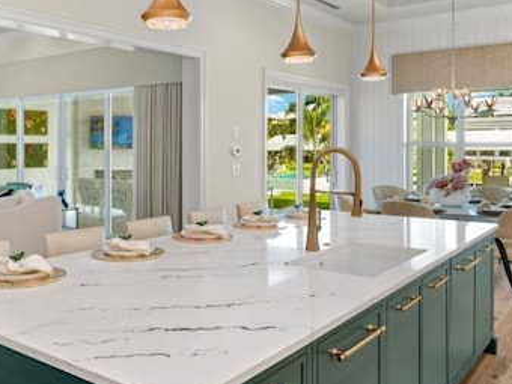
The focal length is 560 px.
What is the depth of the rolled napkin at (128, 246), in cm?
241.6
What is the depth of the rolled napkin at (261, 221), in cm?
325.0
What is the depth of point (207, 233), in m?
2.84
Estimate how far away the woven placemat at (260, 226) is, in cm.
314.8
